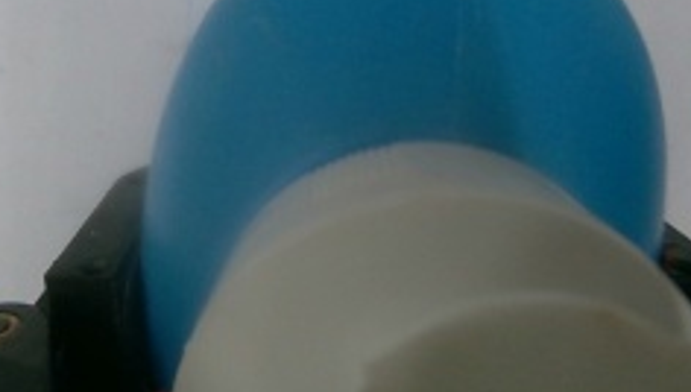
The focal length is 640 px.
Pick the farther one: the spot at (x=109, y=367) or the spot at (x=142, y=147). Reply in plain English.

The spot at (x=142, y=147) is further away.

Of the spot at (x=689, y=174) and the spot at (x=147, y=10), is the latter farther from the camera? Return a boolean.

False

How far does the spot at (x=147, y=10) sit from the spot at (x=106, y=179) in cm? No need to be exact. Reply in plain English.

My estimate is 7 centimeters.

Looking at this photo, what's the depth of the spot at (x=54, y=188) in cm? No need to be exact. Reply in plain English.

The camera is 24 centimeters from the spot at (x=54, y=188).

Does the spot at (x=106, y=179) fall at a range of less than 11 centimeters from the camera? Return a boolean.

False

